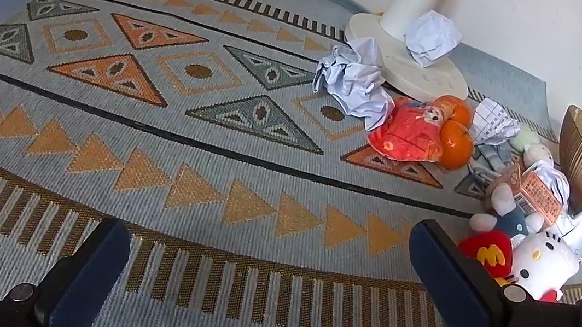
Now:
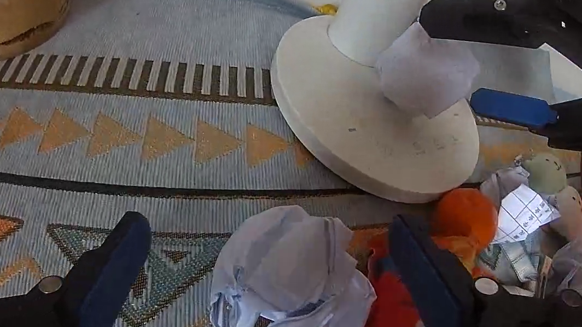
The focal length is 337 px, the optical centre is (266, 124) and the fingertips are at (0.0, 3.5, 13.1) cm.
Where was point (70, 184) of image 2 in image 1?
[238, 36]
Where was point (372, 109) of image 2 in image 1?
[401, 57]
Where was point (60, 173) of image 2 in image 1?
[232, 31]
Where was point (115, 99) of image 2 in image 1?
[261, 16]
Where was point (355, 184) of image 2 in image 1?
[388, 80]
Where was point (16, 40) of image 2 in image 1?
out of view
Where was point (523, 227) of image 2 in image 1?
[491, 125]
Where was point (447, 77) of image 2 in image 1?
[442, 38]
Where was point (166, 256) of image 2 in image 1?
[287, 71]
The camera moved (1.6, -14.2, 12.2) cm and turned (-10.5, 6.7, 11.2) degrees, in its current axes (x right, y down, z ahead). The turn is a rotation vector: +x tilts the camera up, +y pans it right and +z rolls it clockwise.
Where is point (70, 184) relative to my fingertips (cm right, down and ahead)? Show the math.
Same point in image 1: (238, 36)
Lens distortion: noticeable, but triangulation still works here
Corrected for the turn = (238, 36) rotated by (10.5, -6.7, -11.2) degrees = (170, -24)
Shift in y = -24 − 184 = -208 px
Pixels from centre = -24 − 124 = -148 px
Depth = (focal length × move down − pixels from centre × move ahead) / shift = (337 × (-14.2) − (-148) × 12.2) / (-208) = (-4785.4 − (-1805.6)) / (-208) = -2979.8 / (-208) = 14.3 cm
Right of the camera ≈ -9.6 cm
Down from the camera ≈ 3.0 cm
From the fingertips = (right, down, depth) − fingertips = (-9.6, 3.0, 14.3) − (0.0, 3.5, 13.1) = (-9.6, -0.5, 1.2) cm
Is that point where the fingertips would close? no
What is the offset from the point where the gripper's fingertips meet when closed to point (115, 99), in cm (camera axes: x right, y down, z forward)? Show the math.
Same point in image 1: (261, 16)
Lens distortion: small
Corrected for the turn = (261, 16) rotated by (10.5, -6.7, -11.2) degrees = (190, -51)
Shift in y = -51 − 99 = -150 px
Pixels from centre = -51 − 124 = -175 px
Depth = (focal length × move down − pixels from centre × move ahead) / shift = (337 × (-14.2) − (-175) × 12.2) / (-150) = (-4785.4 − (-2135)) / (-150) = -2650.4 / (-150) = 17.7 cm
Right of the camera ≈ -8.5 cm
Down from the camera ≈ -1.4 cm
From the fingertips = (right, down, depth) − fingertips = (-8.5, -1.4, 17.7) − (0.0, 3.5, 13.1) = (-8.5, -4.9, 4.6) cm
Is that point where the fingertips would close? no
